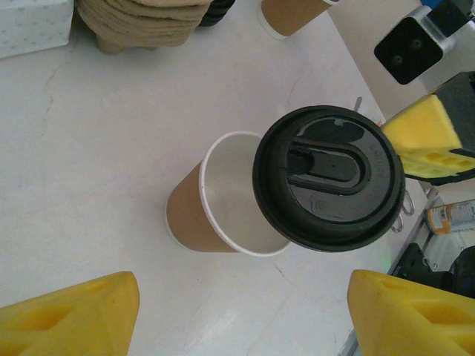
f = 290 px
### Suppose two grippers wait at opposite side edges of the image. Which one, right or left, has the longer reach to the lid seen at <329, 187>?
left

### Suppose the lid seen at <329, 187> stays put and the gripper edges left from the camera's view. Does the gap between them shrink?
no

